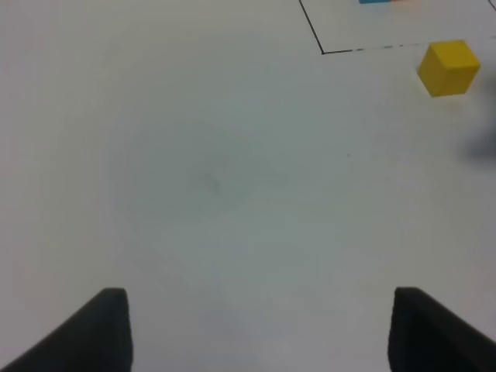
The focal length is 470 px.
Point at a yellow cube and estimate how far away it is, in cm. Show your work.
Location: (449, 68)
Edges: (417, 71), (479, 64)
Span in the image = sqrt((479 - 417)^2 + (71 - 64)^2) = 62 px
Real span ≈ 6.0 cm
Depth = focal length * real span / span in the image = 470 * 6.0 / 62 = 45.5 cm
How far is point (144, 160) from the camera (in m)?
0.43
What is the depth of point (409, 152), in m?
0.44
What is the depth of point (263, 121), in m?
0.46
